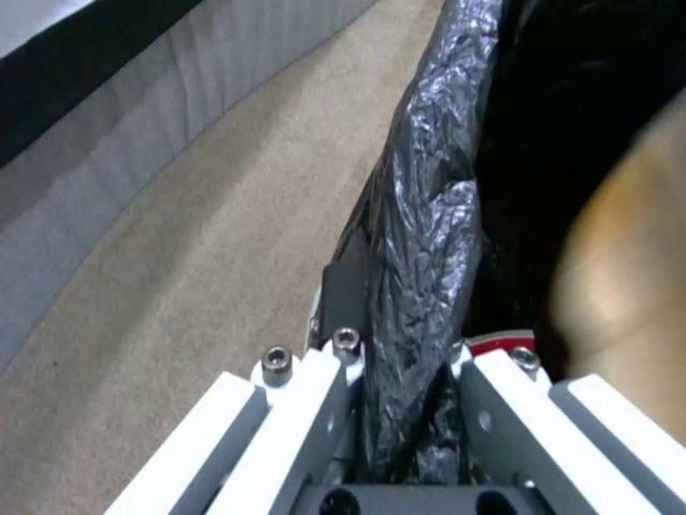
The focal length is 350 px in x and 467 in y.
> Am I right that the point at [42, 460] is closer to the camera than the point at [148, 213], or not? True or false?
True.
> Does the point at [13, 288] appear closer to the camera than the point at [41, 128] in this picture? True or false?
False.
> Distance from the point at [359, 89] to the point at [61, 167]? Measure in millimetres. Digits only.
494
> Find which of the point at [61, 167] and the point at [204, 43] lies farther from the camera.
point at [204, 43]
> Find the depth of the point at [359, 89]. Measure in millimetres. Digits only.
689
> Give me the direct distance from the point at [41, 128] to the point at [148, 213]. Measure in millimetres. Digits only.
209
